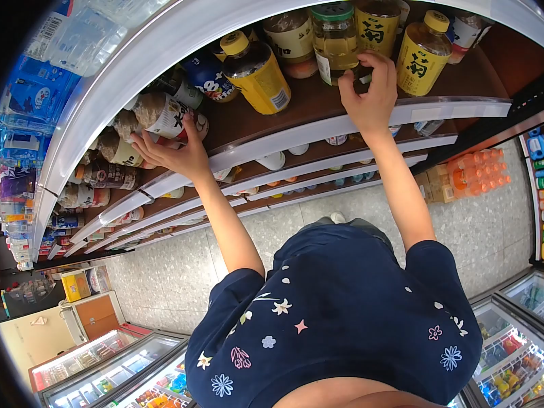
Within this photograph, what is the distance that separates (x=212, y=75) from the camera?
27.9 cm

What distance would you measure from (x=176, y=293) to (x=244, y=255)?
7.293 ft

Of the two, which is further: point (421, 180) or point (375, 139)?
point (421, 180)

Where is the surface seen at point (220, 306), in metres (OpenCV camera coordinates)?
(-0.079, 0.146, 0.270)

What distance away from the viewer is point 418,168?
0.977 metres

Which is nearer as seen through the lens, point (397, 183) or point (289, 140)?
point (397, 183)

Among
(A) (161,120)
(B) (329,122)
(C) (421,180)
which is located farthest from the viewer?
(C) (421,180)

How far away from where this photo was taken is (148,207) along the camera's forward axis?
2.986 feet

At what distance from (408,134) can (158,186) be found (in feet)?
2.396

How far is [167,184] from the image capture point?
1.497ft

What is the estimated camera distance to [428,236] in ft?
0.936

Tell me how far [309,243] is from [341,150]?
358 mm

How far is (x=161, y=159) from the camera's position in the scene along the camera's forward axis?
31.8 cm

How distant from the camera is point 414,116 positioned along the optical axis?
10.90 inches

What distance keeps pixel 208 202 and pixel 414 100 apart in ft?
1.310

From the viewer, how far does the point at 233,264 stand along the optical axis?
389 mm

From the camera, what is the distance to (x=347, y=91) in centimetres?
23.6

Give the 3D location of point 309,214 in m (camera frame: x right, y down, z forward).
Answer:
(0.271, 0.072, 1.475)

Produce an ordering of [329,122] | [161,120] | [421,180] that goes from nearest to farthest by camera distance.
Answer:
1. [161,120]
2. [329,122]
3. [421,180]

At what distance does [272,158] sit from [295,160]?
0.360ft

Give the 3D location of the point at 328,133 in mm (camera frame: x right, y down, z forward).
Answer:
(91, -119, 326)

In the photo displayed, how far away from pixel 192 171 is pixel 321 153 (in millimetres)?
433
